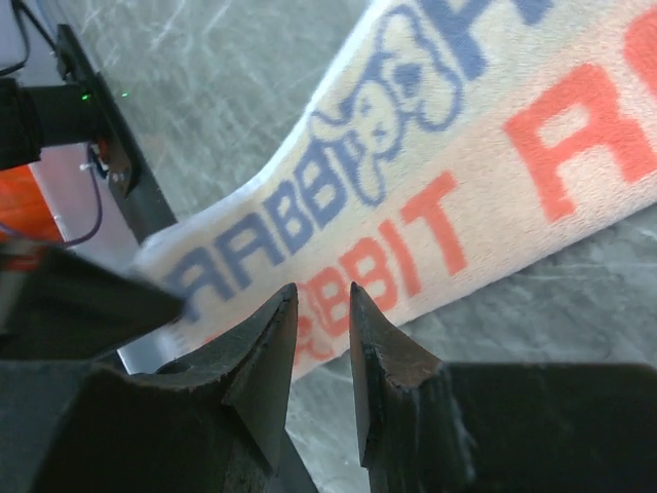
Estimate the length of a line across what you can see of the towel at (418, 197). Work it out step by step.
Real size ≈ 12.8 cm
Opposite edges: (344, 45), (465, 294)
Size in the image = √((465 - 344)² + (294 - 45)²) = 277 px
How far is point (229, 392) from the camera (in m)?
0.06
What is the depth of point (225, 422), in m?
0.06
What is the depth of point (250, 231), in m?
0.27
